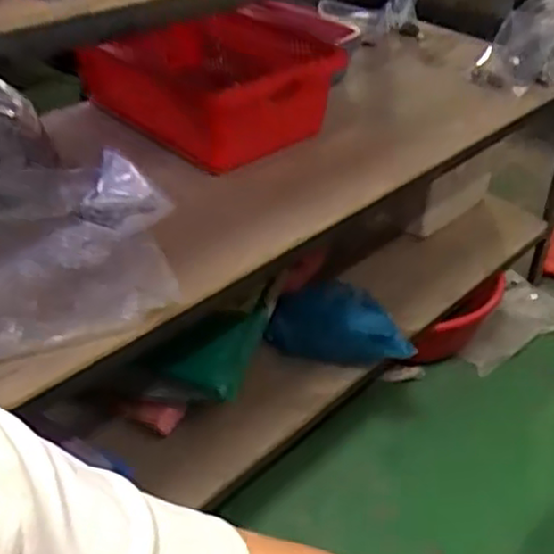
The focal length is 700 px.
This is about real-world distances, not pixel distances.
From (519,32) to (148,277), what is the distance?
101.3cm

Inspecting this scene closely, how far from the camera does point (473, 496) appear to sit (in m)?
1.31

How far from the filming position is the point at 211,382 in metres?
1.16

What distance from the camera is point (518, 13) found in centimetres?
146.6

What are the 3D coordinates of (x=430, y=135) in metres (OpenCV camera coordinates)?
(0.264, -0.242, 1.210)

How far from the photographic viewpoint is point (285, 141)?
113.1 centimetres

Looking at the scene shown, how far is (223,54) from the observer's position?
132.0cm

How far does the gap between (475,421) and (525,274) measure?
1.715 feet

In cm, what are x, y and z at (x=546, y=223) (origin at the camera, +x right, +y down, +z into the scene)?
(65.1, -13.0, 166.7)

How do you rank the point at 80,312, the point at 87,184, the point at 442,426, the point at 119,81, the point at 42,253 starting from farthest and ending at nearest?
the point at 442,426
the point at 119,81
the point at 87,184
the point at 42,253
the point at 80,312

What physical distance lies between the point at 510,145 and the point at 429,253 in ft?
3.65

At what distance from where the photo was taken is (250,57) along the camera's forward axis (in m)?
1.32

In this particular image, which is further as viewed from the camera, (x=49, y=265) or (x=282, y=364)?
(x=282, y=364)

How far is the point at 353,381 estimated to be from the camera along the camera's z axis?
1.27m

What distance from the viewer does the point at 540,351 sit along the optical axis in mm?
1648

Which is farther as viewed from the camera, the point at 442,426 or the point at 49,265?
the point at 442,426

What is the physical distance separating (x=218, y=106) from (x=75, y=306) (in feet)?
1.21

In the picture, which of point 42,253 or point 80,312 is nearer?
point 80,312

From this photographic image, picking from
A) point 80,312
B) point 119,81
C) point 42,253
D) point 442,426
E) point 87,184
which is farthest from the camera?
point 442,426

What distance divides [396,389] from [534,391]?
31.9 cm

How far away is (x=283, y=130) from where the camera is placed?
111.1 centimetres

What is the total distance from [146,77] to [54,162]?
20.1cm

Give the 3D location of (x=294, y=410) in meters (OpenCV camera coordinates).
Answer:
(0.032, 0.237, 1.236)
